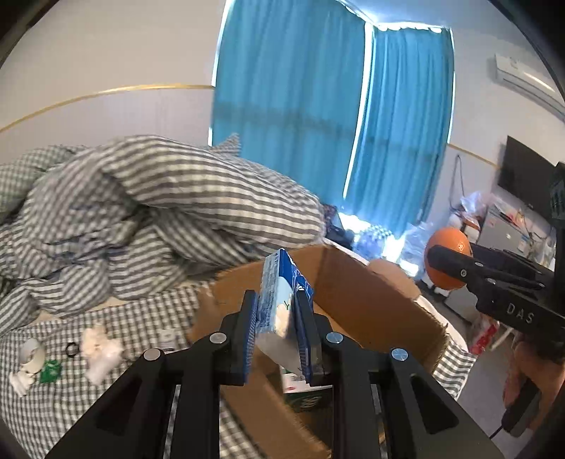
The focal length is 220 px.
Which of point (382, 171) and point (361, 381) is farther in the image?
point (382, 171)

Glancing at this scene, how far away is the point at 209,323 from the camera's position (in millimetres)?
258

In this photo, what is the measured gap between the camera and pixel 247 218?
340 mm

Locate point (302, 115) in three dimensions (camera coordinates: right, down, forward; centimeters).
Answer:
(23.1, -104.1, 157.8)

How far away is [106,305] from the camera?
1.254 ft

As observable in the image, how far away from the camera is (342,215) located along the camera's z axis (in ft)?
7.934

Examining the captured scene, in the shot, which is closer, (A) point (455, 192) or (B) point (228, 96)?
(B) point (228, 96)

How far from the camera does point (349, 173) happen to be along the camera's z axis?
226.1 cm

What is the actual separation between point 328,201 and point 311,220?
1.987 meters

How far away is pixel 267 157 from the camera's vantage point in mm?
1598

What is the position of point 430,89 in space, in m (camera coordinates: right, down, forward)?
(1.448, -1.412, 1.237)

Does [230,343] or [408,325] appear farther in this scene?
[408,325]

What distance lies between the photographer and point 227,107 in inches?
47.35

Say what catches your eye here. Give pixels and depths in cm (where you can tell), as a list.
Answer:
- soft tissue pack (279,300): 10.7 cm
- green scrap (51,371)
- small black ring (71,350)
- bed (141,325): 36.1 cm
- cardboard box (371,304): 34.7 cm

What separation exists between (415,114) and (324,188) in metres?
1.260

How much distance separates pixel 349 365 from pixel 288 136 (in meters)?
1.790

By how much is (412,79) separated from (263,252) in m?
2.304

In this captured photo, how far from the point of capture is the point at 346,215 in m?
2.431
